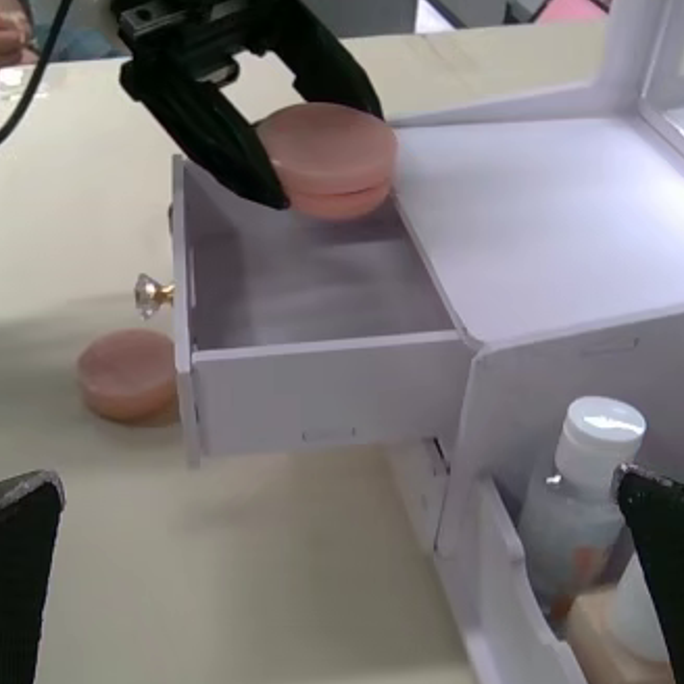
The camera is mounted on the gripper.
<question>Would cropping away the left half of this picture keep the beige bottle seen at (x=616, y=641) in view?
A. yes
B. no</question>
<answer>A.</answer>
<question>Nudging the beige bottle seen at (x=616, y=641) so it sits nearer the image's vertical centre line means moving it which way, right or left?
A. right
B. left</question>
<answer>B.</answer>
